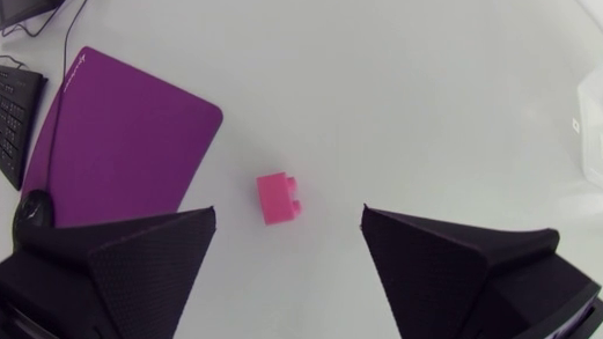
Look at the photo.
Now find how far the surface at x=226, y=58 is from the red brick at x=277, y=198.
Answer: ~5.4 inches.
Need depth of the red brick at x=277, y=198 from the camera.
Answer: ~6.6 inches.
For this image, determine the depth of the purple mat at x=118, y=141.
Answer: ~8.2 inches.
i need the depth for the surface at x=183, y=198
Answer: ~7.9 inches.
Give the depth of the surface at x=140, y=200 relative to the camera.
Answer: ~7.9 inches.
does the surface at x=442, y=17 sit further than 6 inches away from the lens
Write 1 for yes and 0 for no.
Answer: 1
